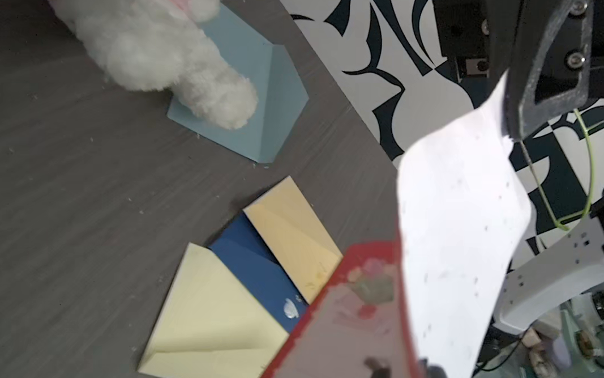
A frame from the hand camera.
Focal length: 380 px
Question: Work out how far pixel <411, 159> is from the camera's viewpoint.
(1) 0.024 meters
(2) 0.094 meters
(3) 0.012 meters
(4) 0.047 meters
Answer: 2

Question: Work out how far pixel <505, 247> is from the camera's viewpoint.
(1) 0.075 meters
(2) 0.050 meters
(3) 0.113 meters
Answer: 3

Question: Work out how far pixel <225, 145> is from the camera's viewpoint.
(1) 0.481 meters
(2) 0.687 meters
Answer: 1

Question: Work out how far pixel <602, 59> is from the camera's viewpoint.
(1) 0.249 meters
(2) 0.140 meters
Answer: 2

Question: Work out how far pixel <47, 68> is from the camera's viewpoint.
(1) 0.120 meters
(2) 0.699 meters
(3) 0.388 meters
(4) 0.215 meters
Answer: 3

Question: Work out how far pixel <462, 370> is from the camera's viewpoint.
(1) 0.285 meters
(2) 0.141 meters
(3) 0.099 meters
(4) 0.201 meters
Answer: 3

